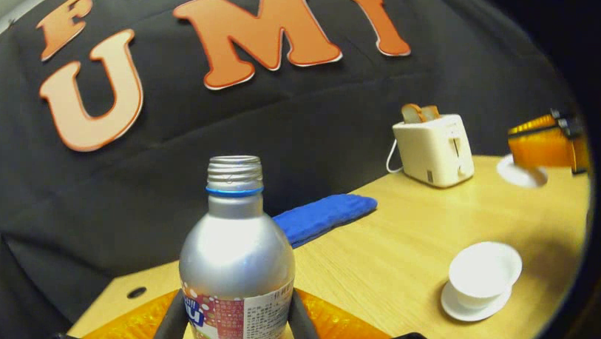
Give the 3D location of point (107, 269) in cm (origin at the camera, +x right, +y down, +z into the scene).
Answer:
(-49.1, 29.7, 41.2)

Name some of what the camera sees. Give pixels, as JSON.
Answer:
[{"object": "silver water bottle", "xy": [236, 257]}, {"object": "white teacup", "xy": [483, 271]}]

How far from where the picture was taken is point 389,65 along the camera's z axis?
1.889 ft

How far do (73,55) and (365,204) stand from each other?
2.680ft

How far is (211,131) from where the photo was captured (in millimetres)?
475

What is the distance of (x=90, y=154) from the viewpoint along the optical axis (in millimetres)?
371

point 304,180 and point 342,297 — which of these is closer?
point 342,297

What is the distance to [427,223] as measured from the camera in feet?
1.162

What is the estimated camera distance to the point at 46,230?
12.47 inches

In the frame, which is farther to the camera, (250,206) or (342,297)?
(342,297)

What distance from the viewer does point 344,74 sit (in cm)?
58.2

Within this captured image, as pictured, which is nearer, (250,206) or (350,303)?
(250,206)

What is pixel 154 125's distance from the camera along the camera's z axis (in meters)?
0.424

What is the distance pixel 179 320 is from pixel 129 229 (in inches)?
19.11

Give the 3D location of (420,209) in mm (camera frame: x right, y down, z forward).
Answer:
(240, 76, 413)

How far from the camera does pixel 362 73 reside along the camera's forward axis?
1.931 feet

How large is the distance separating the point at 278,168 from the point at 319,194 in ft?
0.458

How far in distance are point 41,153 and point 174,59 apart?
16.87 inches
